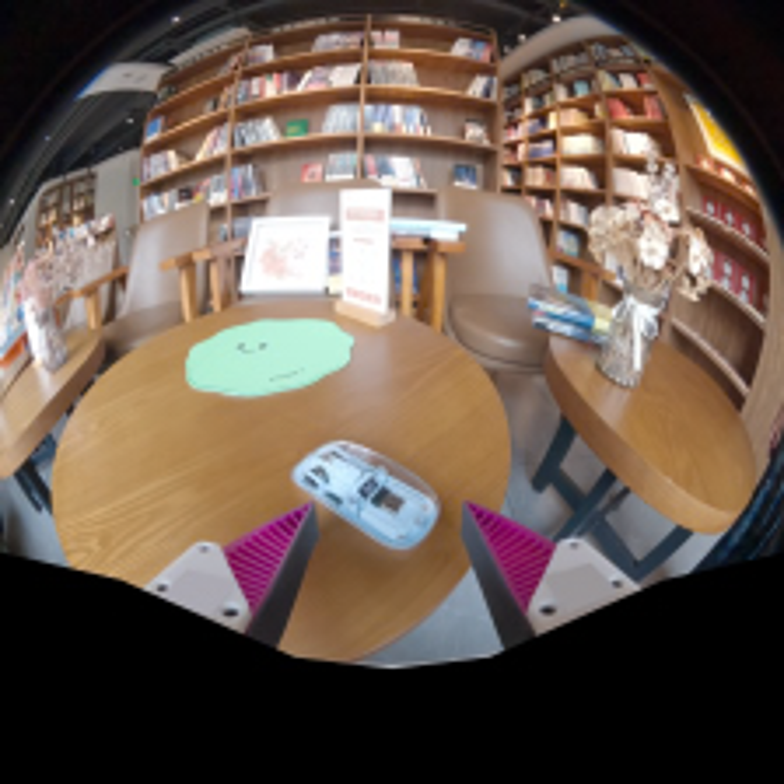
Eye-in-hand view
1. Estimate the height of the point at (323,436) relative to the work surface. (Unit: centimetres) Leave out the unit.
0
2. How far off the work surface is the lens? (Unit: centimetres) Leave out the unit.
20
